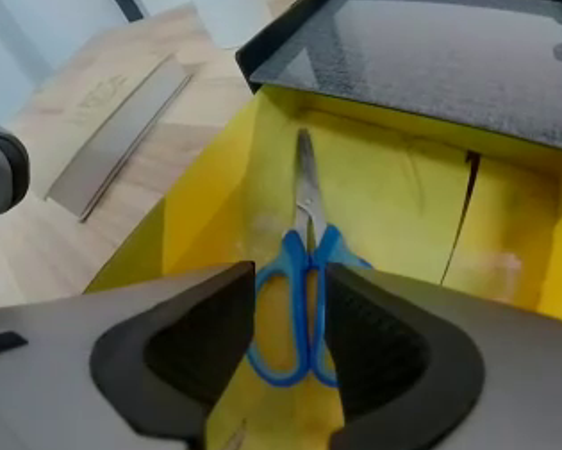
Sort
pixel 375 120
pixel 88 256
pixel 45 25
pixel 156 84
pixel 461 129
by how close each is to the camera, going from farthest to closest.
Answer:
pixel 45 25 > pixel 156 84 > pixel 88 256 > pixel 375 120 > pixel 461 129

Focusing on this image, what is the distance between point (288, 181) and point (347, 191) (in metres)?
0.040

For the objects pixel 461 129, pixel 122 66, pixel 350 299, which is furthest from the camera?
pixel 122 66

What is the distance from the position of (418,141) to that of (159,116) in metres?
0.271

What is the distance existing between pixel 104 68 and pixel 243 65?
52.3 centimetres

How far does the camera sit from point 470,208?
0.132 meters

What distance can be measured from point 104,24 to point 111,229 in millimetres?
1232

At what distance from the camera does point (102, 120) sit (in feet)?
0.738

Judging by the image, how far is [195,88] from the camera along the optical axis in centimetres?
28.3

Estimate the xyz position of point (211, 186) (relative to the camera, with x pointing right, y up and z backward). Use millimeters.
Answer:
(-44, 23, -169)

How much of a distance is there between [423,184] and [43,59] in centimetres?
192.2

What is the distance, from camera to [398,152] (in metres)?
0.158

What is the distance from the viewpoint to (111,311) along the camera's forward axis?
0.224 feet

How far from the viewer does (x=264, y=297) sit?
0.153 metres

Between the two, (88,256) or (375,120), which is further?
(88,256)

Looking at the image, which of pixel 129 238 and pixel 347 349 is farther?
pixel 129 238

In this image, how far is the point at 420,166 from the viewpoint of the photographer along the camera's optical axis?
0.150 m

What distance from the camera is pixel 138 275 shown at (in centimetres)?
15.9

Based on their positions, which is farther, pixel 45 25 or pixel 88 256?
pixel 45 25

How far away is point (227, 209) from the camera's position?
0.183m

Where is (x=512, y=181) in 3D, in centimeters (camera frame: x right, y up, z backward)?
(13.2, 1.5, -12.6)

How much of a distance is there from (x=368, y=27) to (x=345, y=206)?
11.9 cm

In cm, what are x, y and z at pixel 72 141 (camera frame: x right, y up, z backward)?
(-21.4, 6.9, -22.8)
